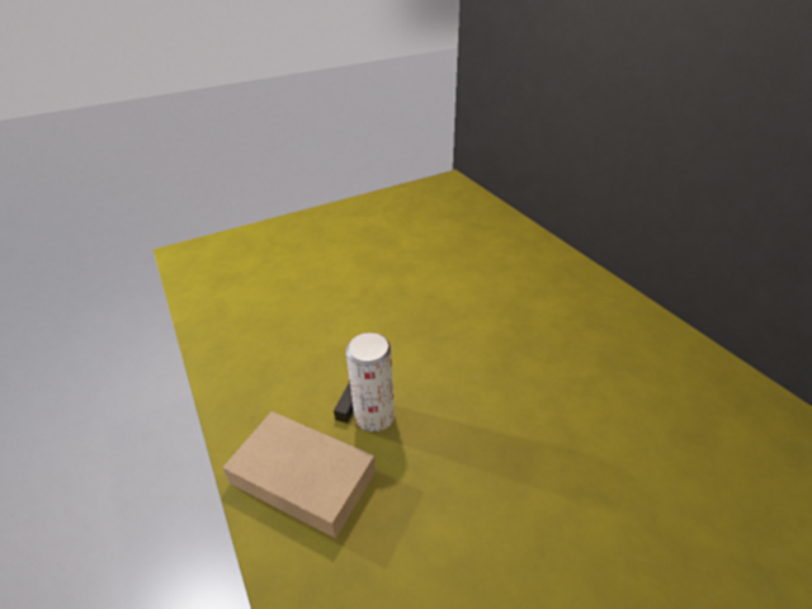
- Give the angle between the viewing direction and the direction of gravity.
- Approx. 50 degrees.
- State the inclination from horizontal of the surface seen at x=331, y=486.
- Approx. 0 degrees.
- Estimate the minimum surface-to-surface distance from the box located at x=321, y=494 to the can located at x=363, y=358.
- Approx. 0.04 m.
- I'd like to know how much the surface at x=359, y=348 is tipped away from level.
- Approx. 0 degrees.
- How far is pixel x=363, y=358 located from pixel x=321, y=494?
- Approx. 0.16 m.
